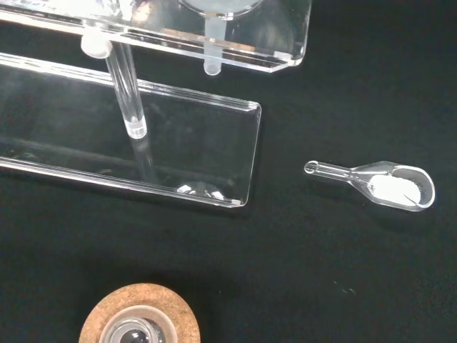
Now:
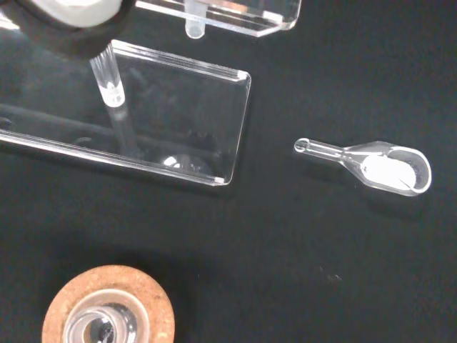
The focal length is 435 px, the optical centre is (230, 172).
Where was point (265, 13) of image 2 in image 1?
[275, 52]
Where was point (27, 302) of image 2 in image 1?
[62, 321]
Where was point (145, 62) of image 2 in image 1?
[164, 97]
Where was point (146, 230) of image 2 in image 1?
[169, 251]
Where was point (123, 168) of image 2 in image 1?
[146, 194]
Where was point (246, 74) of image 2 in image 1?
[257, 104]
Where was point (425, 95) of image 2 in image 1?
[424, 117]
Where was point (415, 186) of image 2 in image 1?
[421, 202]
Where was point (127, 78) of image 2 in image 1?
[148, 112]
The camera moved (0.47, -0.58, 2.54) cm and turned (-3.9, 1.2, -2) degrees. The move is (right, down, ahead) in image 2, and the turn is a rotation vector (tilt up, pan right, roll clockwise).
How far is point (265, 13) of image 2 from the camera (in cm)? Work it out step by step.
In image 1: (275, 52)
Lens distortion: small
With the camera's turn undone = (275, 52) rotated by (3.9, -1.2, 2) degrees = (271, 21)
Parallax in y = 21 - 13 = 8 px, too small to triangulate
Depth by eye ≈ 15.7 cm
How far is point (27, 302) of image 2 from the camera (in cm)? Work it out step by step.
In image 1: (62, 321)
Lens distortion: small
With the camera's turn undone = (62, 321) rotated by (3.9, -1.2, 2) degrees = (50, 284)
Parallax in x = 50 - 27 = 23 px
Pixels from centre = 50 - 230 = -180 px
Depth = (focal length * move right - pixels from centre * move ahead) / parallax = (435 * 0.47 - (-180) * 2.54) / 23 = (204.45 - (-457.2)) / 23 = 661.65 / 23 = 28.8 cm
